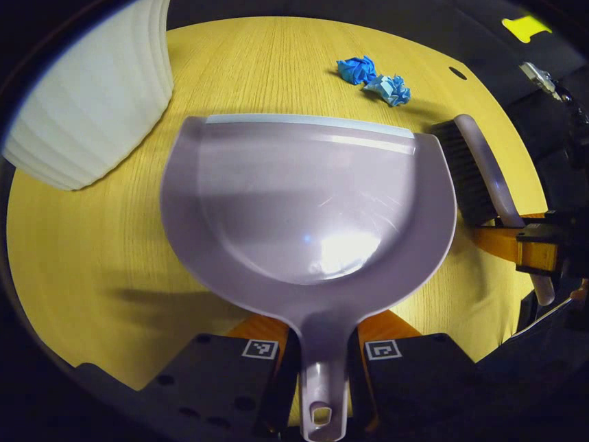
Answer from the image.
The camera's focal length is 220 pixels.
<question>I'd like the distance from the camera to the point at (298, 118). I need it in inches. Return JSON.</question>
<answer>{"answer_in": 5.7}</answer>
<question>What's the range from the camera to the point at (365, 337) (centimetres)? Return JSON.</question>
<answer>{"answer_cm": 8.5}</answer>
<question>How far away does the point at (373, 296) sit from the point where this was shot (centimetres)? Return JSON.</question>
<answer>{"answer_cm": 11.3}</answer>
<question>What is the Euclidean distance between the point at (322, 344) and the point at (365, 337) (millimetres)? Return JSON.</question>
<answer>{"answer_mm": 25}</answer>
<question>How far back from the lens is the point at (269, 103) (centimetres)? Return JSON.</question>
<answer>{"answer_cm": 16.9}</answer>
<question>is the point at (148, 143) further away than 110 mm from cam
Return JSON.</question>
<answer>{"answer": true}</answer>
